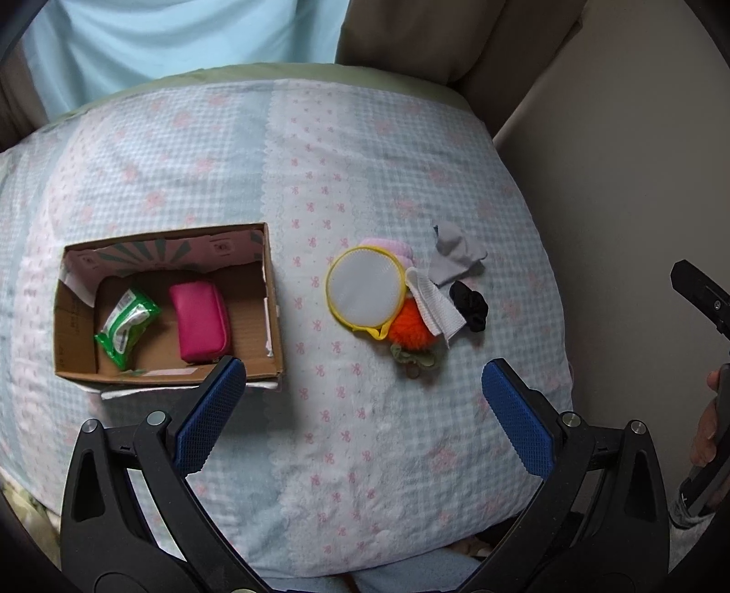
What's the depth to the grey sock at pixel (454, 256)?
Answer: 17.5 in
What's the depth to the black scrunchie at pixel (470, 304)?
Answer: 15.7 in
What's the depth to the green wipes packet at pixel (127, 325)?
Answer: 10.5 in
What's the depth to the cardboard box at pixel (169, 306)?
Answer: 12.7 in
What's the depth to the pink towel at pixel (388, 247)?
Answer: 15.3 in
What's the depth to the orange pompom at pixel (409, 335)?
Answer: 13.3 in
